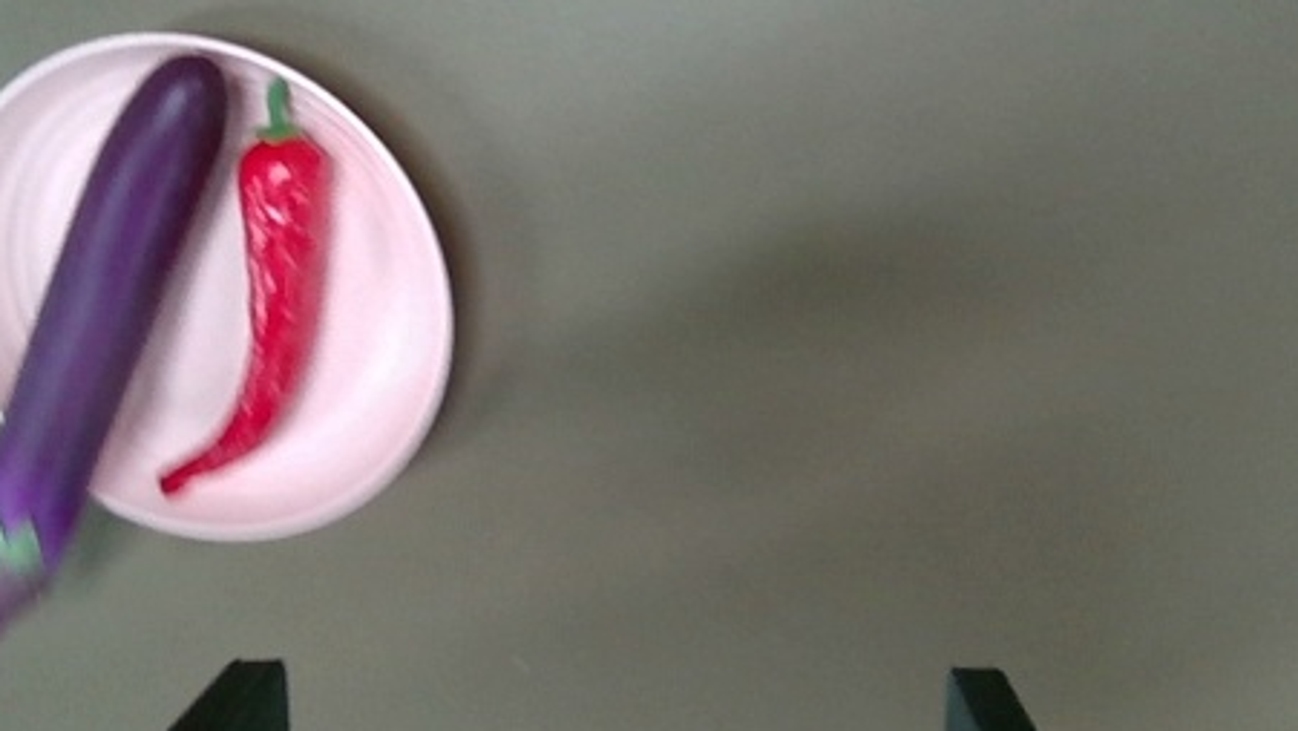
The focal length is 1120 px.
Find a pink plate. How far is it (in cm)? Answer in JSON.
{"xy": [361, 412], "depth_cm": 45.4}
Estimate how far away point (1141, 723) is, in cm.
48.0
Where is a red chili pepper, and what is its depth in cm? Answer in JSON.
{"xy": [286, 168], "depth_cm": 40.9}
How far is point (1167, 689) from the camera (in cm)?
47.3
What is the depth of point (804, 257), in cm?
42.5
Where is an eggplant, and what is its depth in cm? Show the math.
Pixel: (145, 188)
Opposite edges: (27, 342), (129, 382)
Apparent size = √((129 - 27)² + (382 - 342)²) = 110 px
Physical size ≈ 3.8 cm
Distance from the camera = focal length · physical size / apparent size = 1120 · 3.8 / 110 = 38.7 cm
